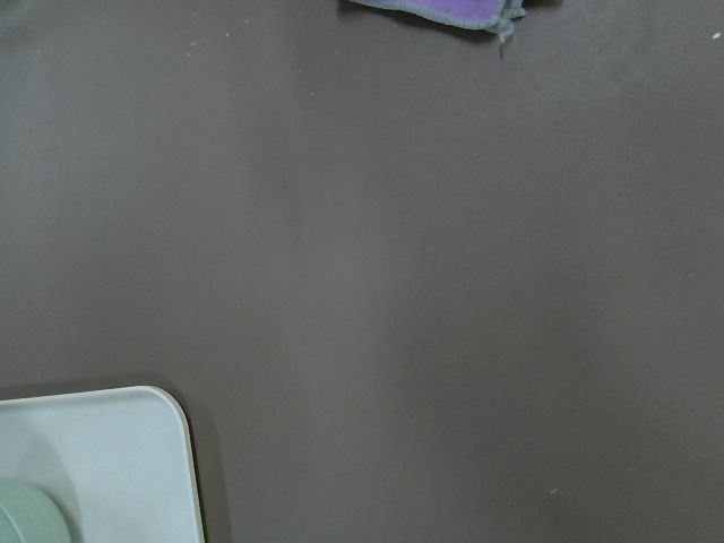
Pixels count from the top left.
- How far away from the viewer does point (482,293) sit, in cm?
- The depth is 30.6 centimeters.
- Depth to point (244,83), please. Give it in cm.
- Point (244,83) sits about 35.5 centimeters away.
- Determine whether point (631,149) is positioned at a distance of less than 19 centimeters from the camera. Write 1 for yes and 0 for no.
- 0
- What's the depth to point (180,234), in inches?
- The camera is 14.7 inches from point (180,234).
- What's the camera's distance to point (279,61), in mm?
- Roughly 346 millimeters.
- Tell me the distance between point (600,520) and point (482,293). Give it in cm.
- Just about 14.0 centimeters.
